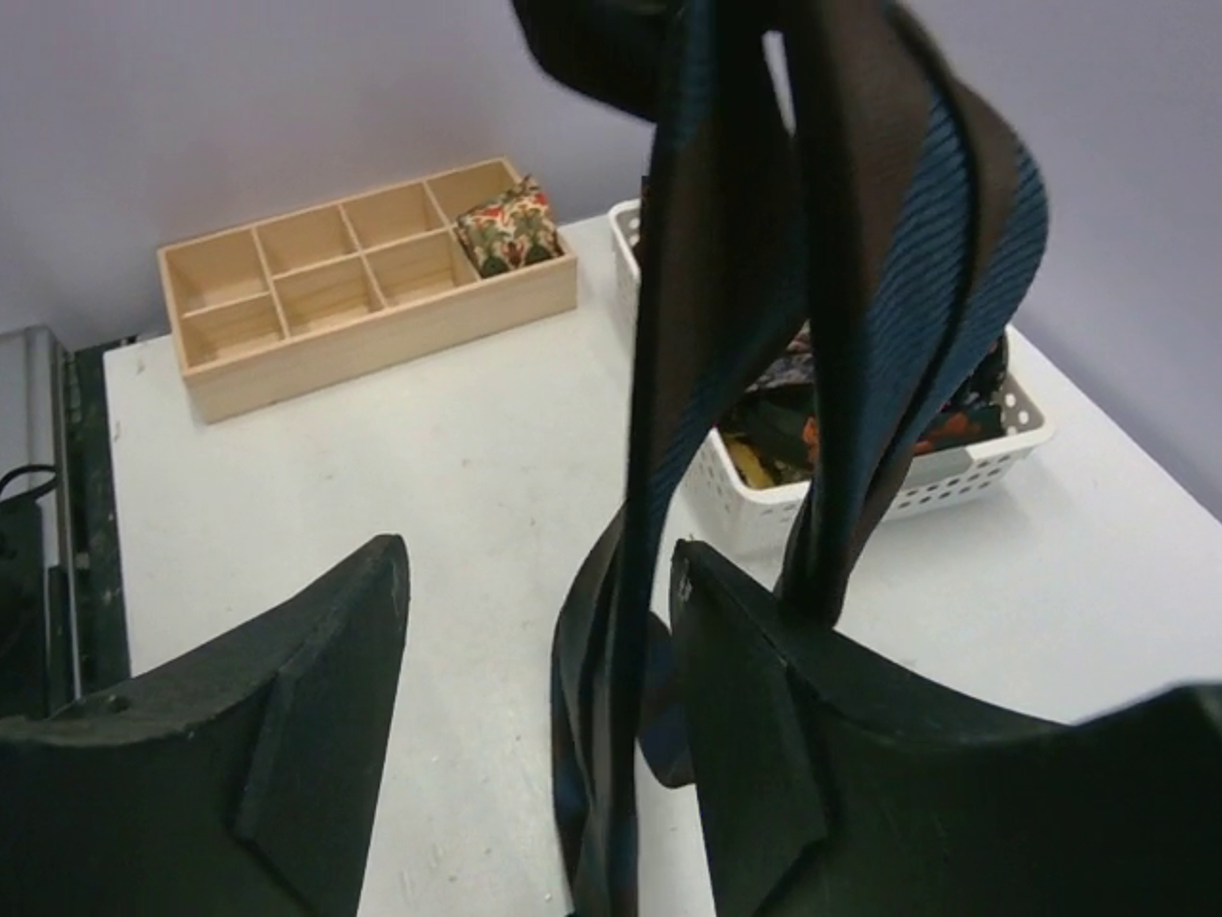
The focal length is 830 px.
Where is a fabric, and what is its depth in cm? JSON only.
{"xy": [506, 230], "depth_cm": 64.3}
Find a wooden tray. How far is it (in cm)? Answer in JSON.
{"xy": [331, 291], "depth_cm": 68.3}
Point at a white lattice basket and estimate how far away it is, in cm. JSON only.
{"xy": [747, 514], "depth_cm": 49.6}
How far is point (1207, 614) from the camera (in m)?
0.52
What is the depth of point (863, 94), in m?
0.09
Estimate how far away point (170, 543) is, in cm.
56.9
